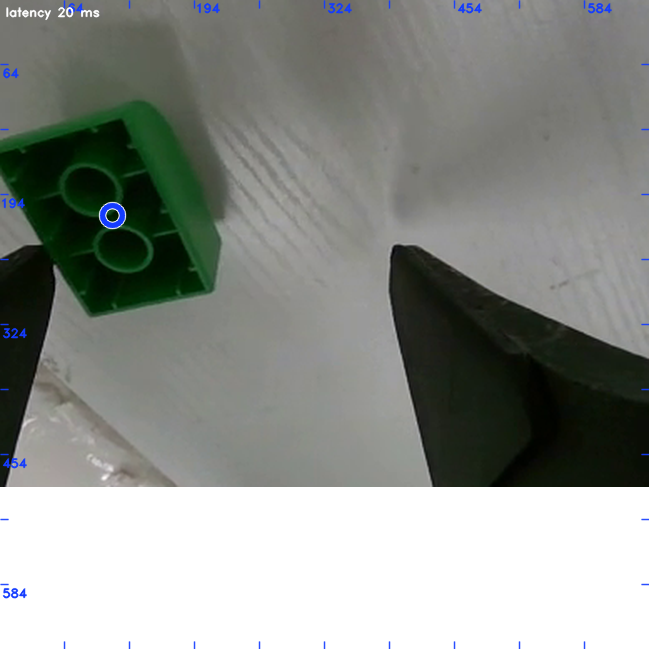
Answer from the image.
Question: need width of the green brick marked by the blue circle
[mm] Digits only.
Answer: 37

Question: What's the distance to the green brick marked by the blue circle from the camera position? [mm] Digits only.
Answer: 141

